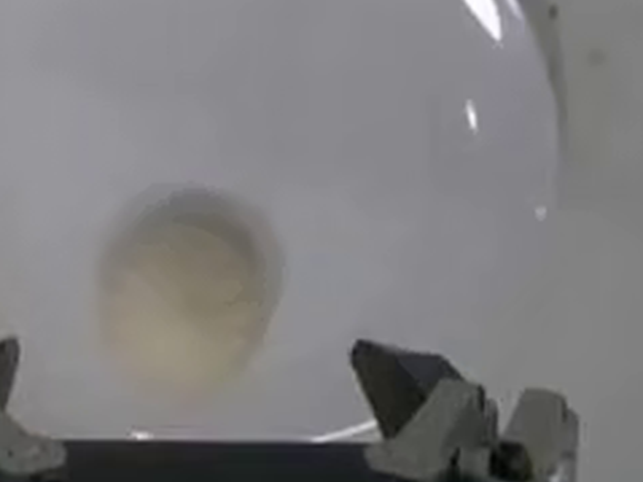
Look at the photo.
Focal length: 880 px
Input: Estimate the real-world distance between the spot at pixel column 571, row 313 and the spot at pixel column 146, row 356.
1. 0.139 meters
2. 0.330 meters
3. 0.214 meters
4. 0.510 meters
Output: 3
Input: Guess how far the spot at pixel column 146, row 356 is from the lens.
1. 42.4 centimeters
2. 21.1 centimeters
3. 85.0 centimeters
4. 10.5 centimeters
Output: 1
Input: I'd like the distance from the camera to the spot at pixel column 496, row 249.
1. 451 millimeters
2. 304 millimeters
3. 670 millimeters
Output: 1
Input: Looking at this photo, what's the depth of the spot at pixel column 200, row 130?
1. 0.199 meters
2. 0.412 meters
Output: 2
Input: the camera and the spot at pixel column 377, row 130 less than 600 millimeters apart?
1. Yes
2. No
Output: 1
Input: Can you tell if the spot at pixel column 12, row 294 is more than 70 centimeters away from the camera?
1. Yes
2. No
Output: 2
